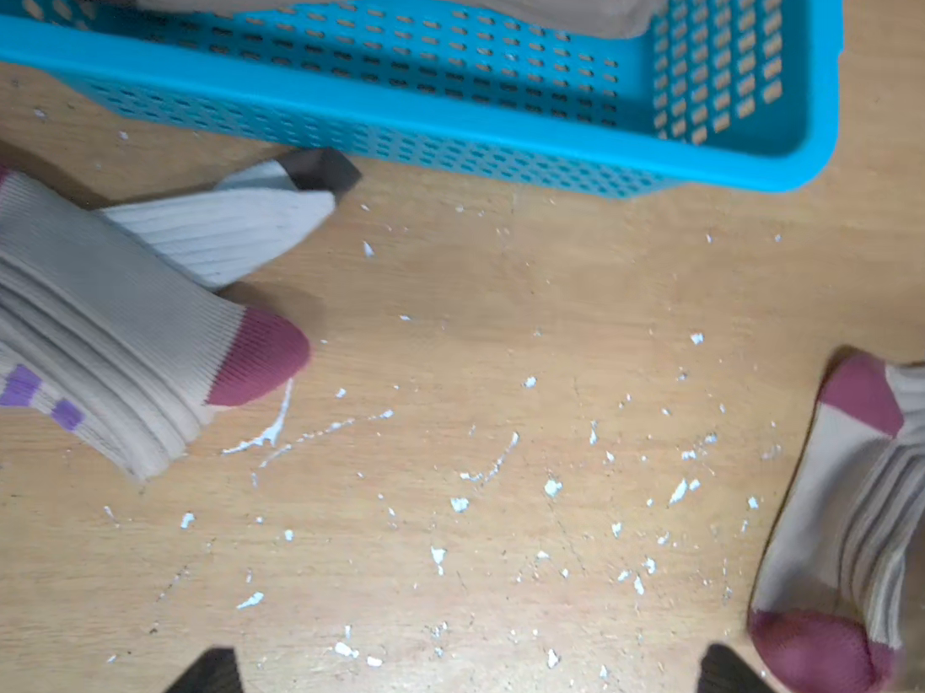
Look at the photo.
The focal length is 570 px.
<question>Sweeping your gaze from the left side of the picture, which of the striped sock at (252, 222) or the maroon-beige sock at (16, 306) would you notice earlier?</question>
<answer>the maroon-beige sock</answer>
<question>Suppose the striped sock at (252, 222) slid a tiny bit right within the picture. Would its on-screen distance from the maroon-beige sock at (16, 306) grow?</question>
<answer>yes</answer>
